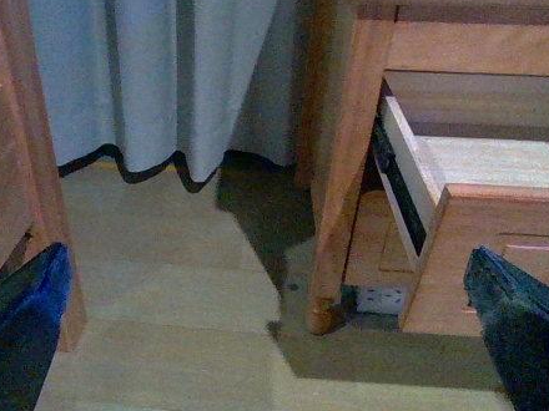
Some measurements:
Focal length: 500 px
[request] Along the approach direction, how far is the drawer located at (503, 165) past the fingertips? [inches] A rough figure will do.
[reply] 13 inches
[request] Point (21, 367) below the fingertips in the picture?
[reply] yes
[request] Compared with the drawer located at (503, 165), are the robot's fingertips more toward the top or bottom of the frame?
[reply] bottom
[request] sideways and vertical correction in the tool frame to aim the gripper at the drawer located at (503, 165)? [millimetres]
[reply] 255 millimetres right; 166 millimetres down
